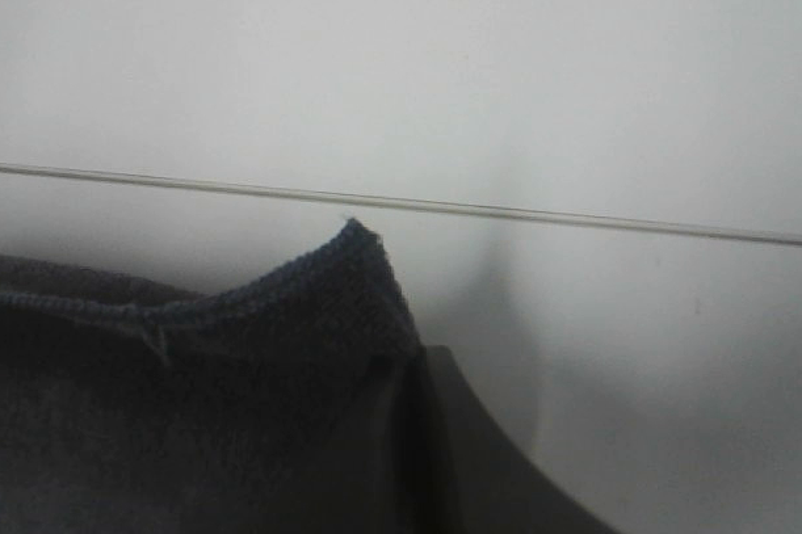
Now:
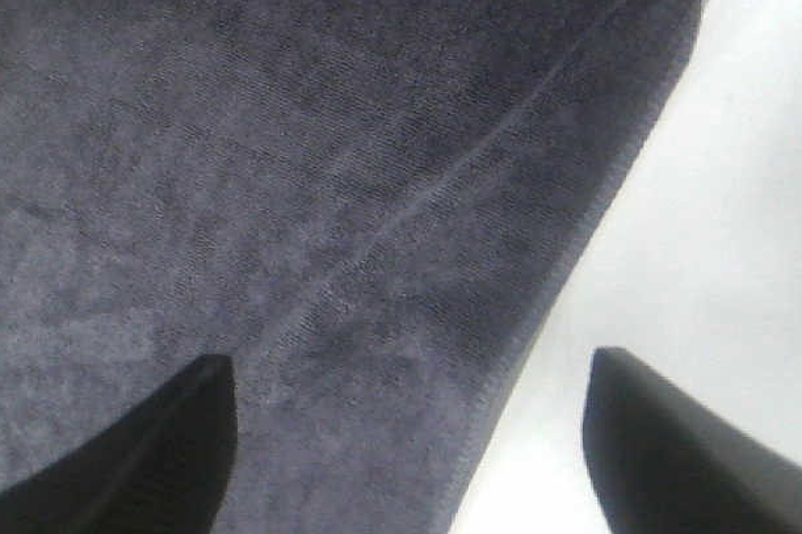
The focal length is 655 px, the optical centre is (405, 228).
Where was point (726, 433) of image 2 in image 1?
on the gripper
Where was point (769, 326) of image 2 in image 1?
out of view
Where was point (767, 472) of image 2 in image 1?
on the gripper
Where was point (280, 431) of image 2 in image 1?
out of view
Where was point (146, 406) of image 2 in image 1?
on the gripper
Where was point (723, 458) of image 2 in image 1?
on the gripper
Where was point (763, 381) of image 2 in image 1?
out of view
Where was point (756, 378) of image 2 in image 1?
out of view
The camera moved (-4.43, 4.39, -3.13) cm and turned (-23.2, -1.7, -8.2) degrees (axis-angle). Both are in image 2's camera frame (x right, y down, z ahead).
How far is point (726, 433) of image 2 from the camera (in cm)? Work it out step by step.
Same point in image 1: it moves with the camera, so can't triangulate
Depth by eye ≈ 8.8 cm
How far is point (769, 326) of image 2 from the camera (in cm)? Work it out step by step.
Same point in image 1: out of view, so can't triangulate
Depth by eye ≈ 20.5 cm
